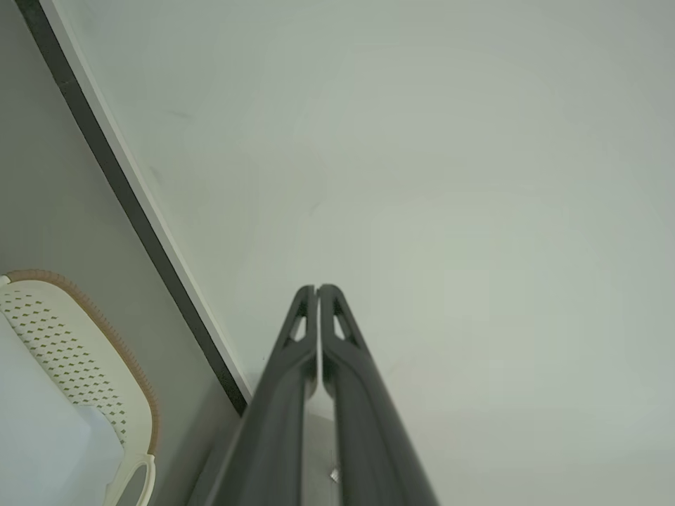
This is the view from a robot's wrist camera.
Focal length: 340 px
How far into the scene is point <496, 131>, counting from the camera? Point <496, 131> is at a depth of 54.6 centimeters.
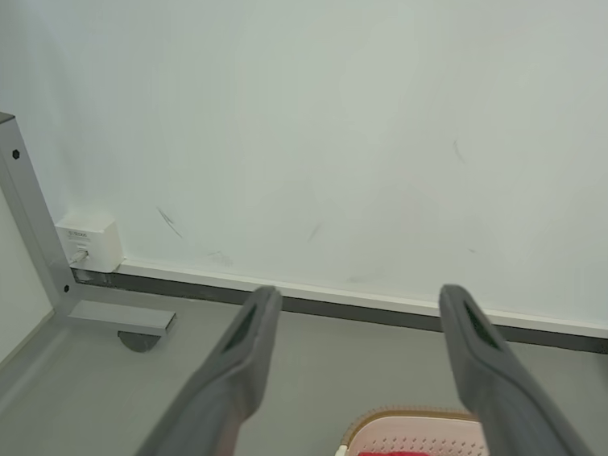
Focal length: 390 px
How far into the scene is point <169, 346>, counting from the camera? Point <169, 346> is at a depth of 70.0 centimeters.
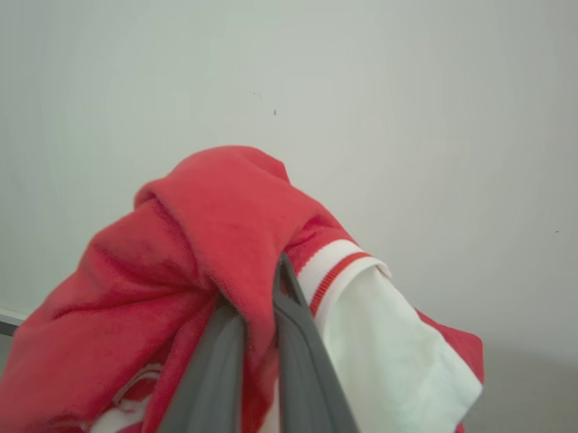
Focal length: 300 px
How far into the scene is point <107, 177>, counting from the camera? Point <107, 177> is at a depth of 46.7 centimeters.
